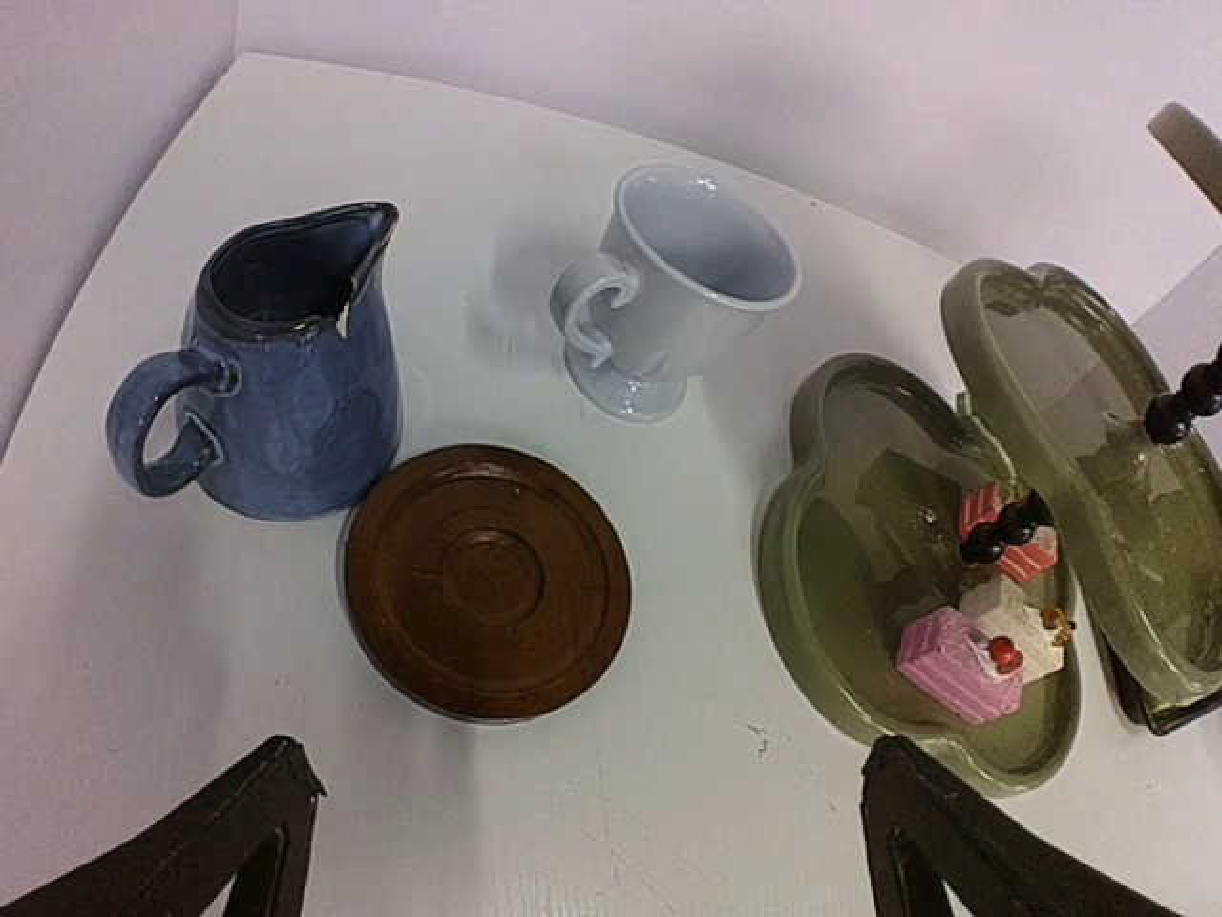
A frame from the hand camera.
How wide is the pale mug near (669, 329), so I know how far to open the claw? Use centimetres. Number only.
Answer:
6.9
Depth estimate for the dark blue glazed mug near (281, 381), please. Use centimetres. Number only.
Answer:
18.1
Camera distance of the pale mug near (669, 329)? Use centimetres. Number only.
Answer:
25.4
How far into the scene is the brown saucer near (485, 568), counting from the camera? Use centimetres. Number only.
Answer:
23.9
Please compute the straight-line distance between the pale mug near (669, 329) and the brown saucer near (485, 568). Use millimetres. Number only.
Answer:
117
